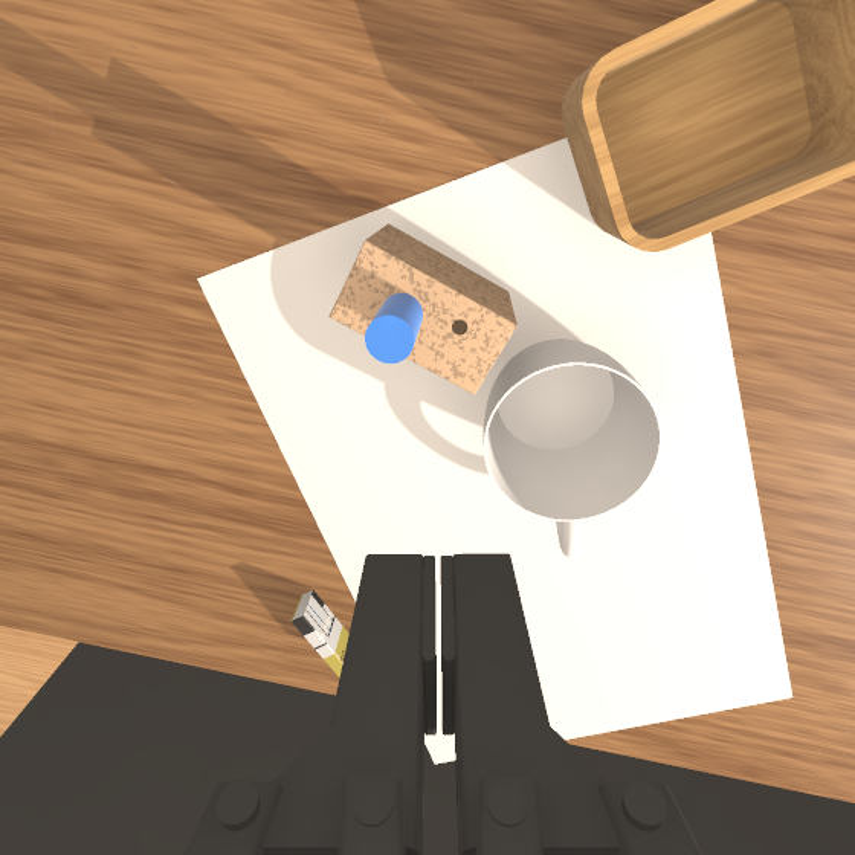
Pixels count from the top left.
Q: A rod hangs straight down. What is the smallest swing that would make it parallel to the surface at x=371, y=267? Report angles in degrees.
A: 90
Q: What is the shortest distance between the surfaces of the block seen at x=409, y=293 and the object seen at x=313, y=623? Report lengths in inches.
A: 7.6
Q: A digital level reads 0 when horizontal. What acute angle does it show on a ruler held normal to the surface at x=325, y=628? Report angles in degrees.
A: 1
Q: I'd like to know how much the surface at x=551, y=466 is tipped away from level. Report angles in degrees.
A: 79
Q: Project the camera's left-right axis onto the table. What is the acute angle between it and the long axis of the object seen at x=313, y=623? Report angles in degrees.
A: 58
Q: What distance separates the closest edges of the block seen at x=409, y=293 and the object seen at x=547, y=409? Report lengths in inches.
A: 0.5
